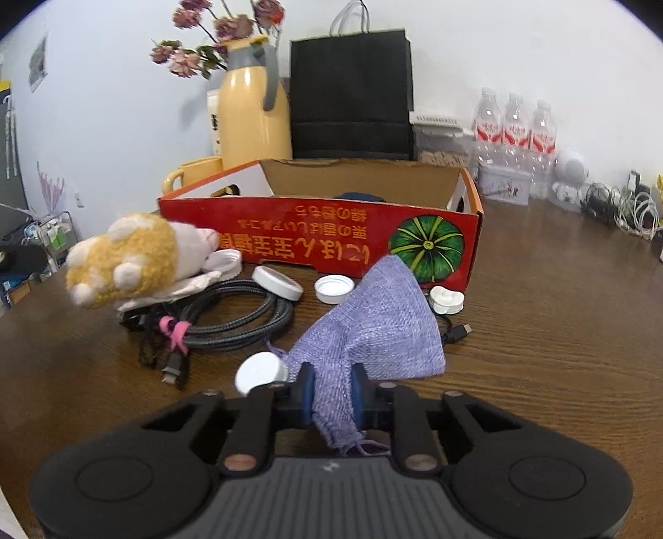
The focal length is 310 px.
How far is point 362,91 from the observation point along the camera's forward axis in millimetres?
501

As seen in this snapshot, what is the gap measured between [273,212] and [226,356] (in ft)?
0.423

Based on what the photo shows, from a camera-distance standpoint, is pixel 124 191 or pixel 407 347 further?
pixel 124 191

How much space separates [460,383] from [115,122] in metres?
1.370

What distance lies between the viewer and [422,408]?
0.266 ft

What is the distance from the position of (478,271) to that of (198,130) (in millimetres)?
885

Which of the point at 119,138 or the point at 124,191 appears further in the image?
the point at 124,191

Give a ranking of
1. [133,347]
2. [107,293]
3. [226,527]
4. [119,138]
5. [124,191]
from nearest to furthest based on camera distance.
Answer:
1. [226,527]
2. [107,293]
3. [133,347]
4. [119,138]
5. [124,191]

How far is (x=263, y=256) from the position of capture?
28.9 centimetres

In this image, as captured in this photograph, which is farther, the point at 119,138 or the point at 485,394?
the point at 119,138

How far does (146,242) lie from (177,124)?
882 mm

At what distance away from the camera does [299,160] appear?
1.478 feet

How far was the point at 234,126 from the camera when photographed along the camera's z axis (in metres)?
0.471

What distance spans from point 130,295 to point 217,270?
0.298ft

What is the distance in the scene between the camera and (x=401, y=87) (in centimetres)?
46.4

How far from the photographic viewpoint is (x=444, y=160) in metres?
0.505

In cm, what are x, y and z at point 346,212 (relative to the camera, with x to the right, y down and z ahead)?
(1.1, -6.8, 23.3)

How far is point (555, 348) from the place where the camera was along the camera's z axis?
0.182 meters

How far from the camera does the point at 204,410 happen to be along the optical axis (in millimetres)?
76

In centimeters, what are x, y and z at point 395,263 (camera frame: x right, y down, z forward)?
(4.1, -2.3, 19.6)

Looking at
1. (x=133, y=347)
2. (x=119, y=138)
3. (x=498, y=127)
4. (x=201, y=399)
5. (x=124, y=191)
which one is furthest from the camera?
(x=124, y=191)

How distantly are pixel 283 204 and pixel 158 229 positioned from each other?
0.106 metres

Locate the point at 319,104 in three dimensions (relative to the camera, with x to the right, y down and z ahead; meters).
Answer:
(-0.027, -0.401, 0.544)
